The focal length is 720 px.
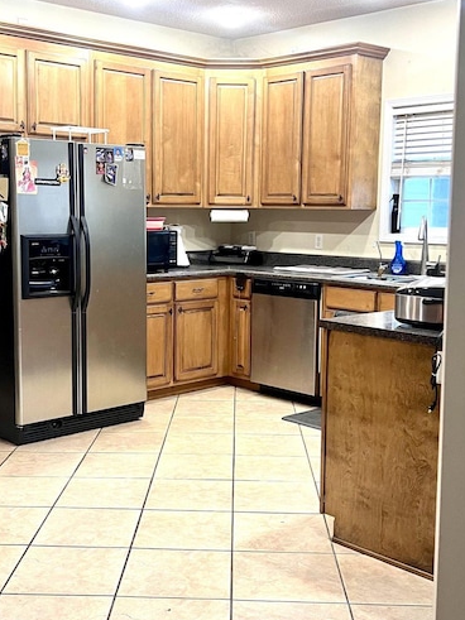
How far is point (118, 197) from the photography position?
176 inches

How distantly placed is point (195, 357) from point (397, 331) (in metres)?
2.79

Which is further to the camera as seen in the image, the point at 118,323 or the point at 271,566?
the point at 118,323

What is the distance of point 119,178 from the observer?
445cm

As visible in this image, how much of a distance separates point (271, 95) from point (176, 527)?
11.5ft

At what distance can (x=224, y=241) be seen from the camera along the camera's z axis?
6.31 m

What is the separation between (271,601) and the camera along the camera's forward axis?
8.47 feet

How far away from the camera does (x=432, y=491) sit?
2.73 metres

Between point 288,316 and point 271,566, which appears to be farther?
point 288,316

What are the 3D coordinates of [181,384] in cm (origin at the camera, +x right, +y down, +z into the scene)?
(-38, 55, 535)

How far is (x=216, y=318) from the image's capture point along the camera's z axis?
5.48 metres

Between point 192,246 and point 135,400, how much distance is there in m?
1.82

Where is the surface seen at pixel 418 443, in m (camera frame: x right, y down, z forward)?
(0.70, 0.50, 2.75)

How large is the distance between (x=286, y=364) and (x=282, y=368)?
0.15 feet

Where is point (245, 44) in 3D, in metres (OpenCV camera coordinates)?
(0.11, -2.27, 6.11)

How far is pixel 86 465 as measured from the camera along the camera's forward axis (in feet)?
12.8

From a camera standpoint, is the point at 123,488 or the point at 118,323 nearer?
the point at 123,488

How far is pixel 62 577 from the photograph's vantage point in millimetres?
2710

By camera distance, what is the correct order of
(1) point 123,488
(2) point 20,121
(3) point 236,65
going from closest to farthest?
(1) point 123,488 → (2) point 20,121 → (3) point 236,65

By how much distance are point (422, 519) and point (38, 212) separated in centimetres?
263

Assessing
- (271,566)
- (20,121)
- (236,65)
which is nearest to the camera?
(271,566)

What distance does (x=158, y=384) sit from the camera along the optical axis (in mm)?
5176

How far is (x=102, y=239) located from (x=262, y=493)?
6.02 ft
